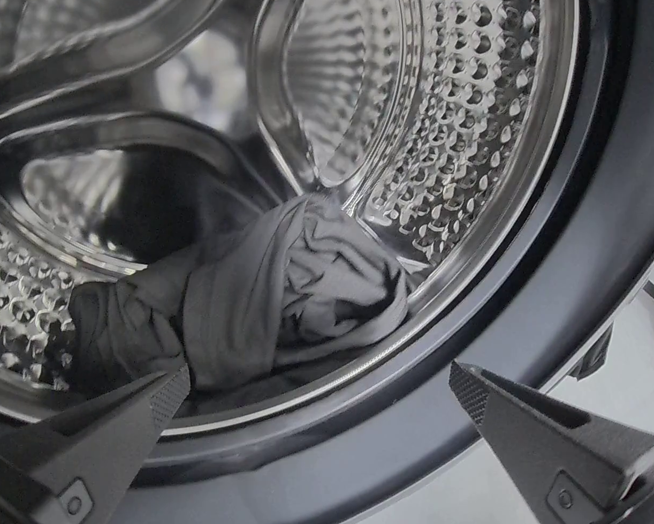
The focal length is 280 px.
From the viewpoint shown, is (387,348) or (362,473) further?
(387,348)

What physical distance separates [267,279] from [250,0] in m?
0.24

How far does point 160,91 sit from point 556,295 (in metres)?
0.31

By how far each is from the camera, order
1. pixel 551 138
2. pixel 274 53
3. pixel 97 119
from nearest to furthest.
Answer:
pixel 551 138 < pixel 97 119 < pixel 274 53

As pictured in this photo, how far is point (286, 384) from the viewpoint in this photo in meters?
0.19

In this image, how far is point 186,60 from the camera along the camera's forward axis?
173 mm

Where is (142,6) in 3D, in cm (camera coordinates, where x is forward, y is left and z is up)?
(13.1, 14.2, 19.3)

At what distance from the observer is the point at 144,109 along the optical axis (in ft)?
0.59

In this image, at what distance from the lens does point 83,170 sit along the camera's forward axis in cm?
20.7

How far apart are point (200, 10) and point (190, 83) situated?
0.203 ft

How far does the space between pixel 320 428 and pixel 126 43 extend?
0.31 meters

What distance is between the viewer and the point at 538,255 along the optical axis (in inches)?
5.36

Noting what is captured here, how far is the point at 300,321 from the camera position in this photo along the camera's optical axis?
0.22 m

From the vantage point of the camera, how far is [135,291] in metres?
0.19

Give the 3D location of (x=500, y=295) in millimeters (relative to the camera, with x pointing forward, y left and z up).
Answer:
(155, -105, -22)

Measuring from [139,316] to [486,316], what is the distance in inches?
9.55

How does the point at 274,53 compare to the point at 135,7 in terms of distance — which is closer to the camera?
the point at 135,7

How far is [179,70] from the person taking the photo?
0.17 m

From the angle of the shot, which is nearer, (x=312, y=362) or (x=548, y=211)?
(x=548, y=211)

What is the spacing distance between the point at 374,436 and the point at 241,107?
28.1 centimetres

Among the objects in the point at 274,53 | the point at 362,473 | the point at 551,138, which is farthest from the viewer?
the point at 274,53

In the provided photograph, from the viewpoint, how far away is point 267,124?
0.25 meters

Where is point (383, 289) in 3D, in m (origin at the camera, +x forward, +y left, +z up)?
(0.200, -0.041, -0.020)
